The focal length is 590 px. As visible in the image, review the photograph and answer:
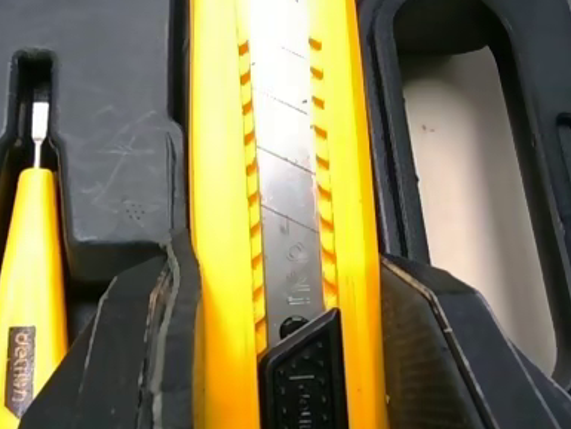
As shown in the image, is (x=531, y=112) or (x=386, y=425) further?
(x=531, y=112)

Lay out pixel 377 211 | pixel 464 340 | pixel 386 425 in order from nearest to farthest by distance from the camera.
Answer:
pixel 464 340, pixel 386 425, pixel 377 211

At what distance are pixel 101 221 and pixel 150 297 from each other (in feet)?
0.102

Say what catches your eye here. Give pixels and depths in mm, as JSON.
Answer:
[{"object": "yellow utility knife", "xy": [281, 104], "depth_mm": 106}, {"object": "yellow tester pen", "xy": [15, 358], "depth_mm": 94}]

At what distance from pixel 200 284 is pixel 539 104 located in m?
0.085

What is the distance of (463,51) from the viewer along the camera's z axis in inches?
5.63

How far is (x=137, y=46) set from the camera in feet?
0.387

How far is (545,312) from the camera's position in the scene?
0.388 feet

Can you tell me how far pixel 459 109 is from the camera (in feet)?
0.449

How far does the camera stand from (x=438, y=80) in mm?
140

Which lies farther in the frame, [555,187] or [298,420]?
[555,187]

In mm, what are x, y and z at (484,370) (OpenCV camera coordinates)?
(22, 17, 65)

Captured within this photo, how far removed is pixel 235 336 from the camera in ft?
0.293

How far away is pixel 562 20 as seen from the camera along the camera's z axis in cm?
13.6

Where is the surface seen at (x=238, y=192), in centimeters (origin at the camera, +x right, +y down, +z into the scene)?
(-0.8, -0.4, 9.7)

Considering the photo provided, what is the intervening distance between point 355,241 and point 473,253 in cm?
4.0

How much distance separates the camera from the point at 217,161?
0.324ft
